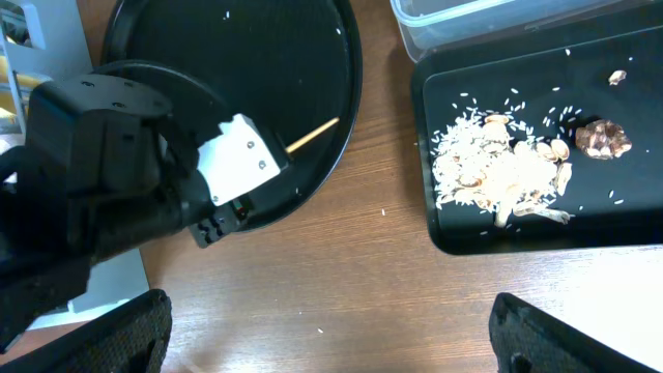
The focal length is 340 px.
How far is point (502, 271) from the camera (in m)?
0.34
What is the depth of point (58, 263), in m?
0.18
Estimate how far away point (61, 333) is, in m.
0.54
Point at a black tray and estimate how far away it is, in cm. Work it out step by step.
Pixel: (525, 63)
Edge pixels: (536, 32), (548, 249)
Apparent size = √((548 - 536)² + (249 - 32)²) = 217 px
Actual size ≈ 19.8 cm
Depth = focal length · actual size / apparent size = 340 · 19.8 / 217 = 31.0 cm
